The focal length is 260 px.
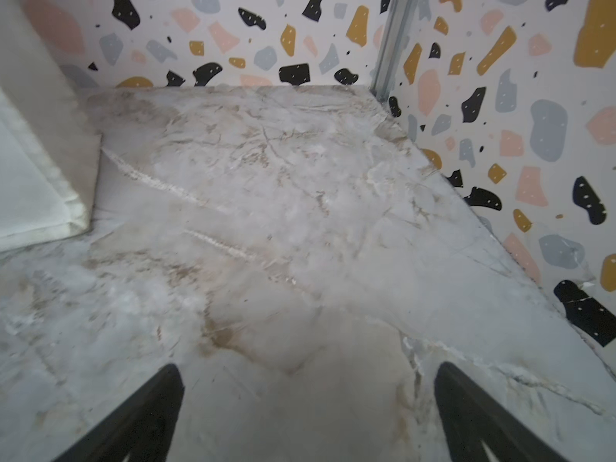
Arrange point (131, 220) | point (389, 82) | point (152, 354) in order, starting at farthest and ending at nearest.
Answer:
point (389, 82)
point (131, 220)
point (152, 354)

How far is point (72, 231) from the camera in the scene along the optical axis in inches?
8.35

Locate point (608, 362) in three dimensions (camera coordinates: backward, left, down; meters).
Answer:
(-0.238, -0.277, 0.113)

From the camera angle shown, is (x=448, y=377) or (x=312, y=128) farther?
(x=312, y=128)

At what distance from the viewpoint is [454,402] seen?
0.275ft

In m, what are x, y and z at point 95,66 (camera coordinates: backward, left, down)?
(-0.385, 0.316, -0.228)

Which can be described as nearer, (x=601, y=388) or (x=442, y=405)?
(x=442, y=405)

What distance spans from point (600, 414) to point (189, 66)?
58.1 cm

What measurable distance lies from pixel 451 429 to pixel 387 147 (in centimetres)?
31.4

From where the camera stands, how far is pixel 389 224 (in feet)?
0.845

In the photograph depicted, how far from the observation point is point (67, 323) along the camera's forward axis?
0.174 meters

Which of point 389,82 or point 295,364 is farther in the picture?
point 389,82

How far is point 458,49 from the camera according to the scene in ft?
1.160

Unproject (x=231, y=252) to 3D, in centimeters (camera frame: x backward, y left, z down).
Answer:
(-22.0, 6.5, 1.7)

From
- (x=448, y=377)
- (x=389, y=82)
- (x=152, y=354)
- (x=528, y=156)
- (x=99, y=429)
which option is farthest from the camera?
(x=389, y=82)

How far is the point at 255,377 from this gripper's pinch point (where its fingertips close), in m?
0.086

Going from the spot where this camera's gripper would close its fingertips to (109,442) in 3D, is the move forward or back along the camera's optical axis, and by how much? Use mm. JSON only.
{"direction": "back", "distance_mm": 33}

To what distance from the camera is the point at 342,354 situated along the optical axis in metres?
0.178

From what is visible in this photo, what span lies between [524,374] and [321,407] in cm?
14.6

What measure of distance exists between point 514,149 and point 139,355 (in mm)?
411

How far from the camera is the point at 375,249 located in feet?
0.776

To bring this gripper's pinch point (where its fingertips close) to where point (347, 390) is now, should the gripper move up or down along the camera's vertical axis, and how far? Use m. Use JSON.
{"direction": "down", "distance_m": 0.044}

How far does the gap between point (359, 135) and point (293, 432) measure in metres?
0.324

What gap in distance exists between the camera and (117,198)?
245 mm

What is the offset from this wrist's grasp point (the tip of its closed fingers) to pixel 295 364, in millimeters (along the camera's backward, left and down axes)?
(-76, 10, 32)

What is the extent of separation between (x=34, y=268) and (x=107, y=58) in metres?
0.337

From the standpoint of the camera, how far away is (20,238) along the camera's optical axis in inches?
8.00
